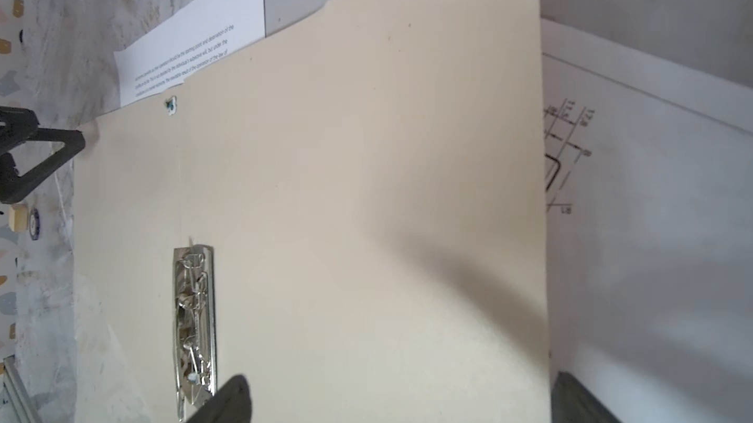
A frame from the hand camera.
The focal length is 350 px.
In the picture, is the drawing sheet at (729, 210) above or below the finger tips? above
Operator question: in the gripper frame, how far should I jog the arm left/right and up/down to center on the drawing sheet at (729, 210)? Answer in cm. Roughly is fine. 9 centimetres to the right / 4 centimetres up
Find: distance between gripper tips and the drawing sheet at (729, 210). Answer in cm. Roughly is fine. 10 centimetres
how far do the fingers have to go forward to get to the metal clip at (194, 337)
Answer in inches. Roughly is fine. 4 inches
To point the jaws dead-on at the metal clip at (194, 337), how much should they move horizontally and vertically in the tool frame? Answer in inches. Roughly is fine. 5 inches to the left / 4 inches down
